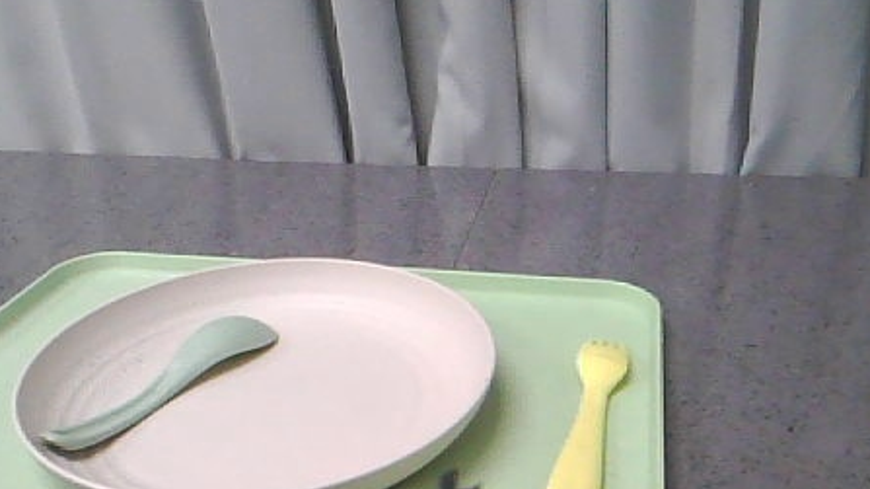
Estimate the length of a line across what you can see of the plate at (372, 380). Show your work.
True span: about 21.7 cm
Edges: (16, 427), (496, 358)
Span in pixels = sqrt((496 - 16)^2 + (427 - 358)^2) = 485 px
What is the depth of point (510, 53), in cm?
78.4
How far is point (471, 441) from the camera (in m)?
0.446
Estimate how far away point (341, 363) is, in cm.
50.9
